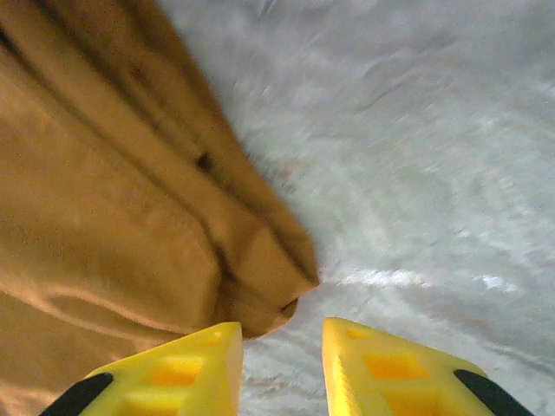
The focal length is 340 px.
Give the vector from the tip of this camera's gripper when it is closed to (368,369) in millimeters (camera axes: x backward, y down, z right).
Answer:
(28, -4, 16)

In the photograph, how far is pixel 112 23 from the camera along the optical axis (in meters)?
0.138

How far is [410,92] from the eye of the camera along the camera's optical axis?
12.0 centimetres

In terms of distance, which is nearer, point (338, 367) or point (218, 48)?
point (338, 367)

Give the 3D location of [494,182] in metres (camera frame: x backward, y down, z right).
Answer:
(-0.120, -0.009, 0.077)

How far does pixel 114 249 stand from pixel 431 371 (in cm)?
12.6

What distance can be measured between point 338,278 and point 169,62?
0.381 feet

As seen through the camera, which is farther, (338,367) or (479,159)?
(479,159)

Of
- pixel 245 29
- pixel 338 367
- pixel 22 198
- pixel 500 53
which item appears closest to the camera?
pixel 338 367

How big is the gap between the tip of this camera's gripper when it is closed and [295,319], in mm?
70

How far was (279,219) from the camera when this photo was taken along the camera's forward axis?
5.62 inches

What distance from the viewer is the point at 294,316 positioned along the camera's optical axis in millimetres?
160

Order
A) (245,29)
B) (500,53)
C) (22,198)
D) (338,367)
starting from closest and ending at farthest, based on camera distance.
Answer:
1. (338,367)
2. (500,53)
3. (245,29)
4. (22,198)

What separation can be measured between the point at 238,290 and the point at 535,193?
0.369 feet

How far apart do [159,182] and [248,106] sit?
0.155ft

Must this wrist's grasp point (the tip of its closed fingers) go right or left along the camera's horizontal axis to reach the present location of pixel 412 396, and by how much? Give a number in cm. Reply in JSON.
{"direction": "right", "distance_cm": 2.2}

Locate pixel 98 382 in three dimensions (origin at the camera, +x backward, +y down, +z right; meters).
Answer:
(-0.061, 0.032, -0.033)

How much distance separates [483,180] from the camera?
0.395ft

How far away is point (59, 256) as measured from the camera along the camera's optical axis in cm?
14.5

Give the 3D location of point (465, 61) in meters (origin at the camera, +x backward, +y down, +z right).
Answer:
(-0.113, -0.049, 0.063)

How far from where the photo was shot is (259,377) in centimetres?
17.6

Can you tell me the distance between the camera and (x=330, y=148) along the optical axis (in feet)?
0.440

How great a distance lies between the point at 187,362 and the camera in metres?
0.071

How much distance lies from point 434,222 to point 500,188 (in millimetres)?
25

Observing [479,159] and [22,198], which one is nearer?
[479,159]

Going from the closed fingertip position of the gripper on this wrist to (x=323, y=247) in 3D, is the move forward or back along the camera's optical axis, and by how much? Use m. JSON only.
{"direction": "forward", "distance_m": 0.053}

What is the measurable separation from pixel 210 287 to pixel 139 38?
0.106 meters
